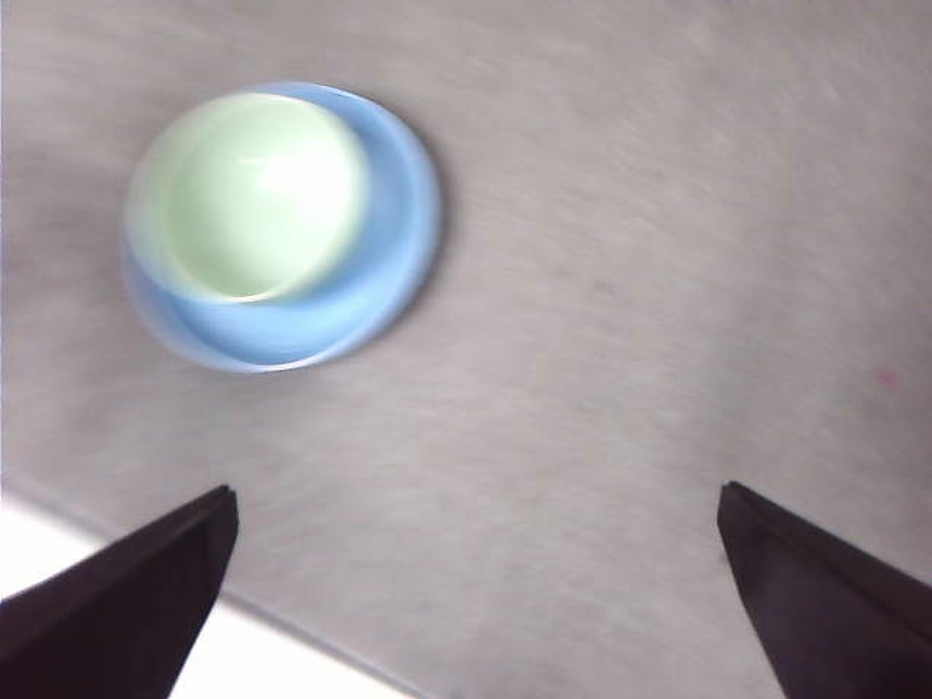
Where does the blue plate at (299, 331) sit, left or right, with respect to the gripper?
Left, as far as I can tell.

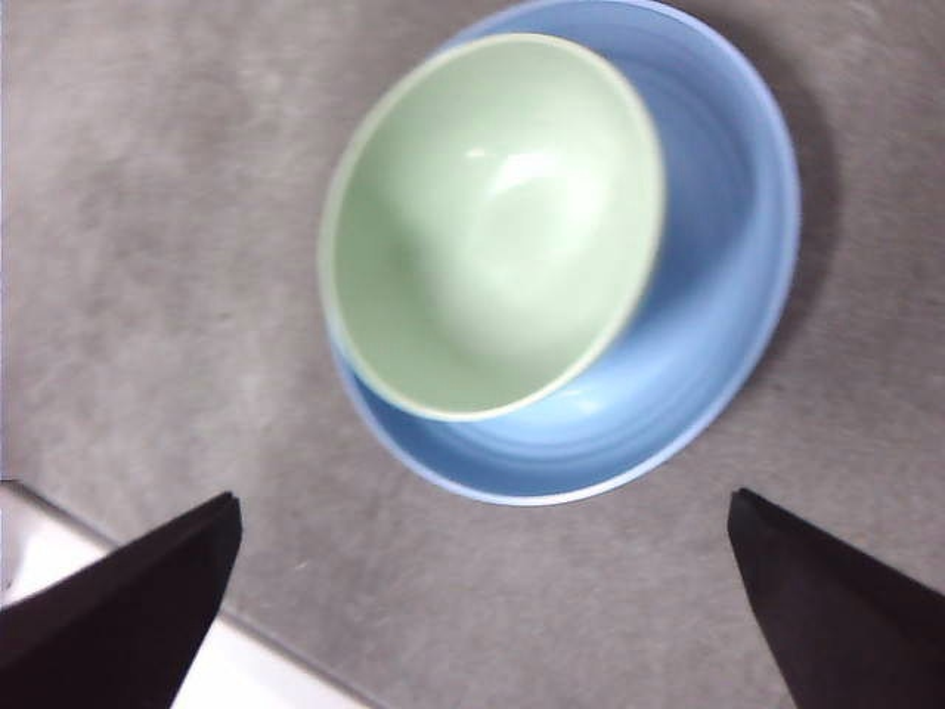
Where does the blue plate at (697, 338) sit, left or right, with respect to the gripper?
Right, as far as I can tell.

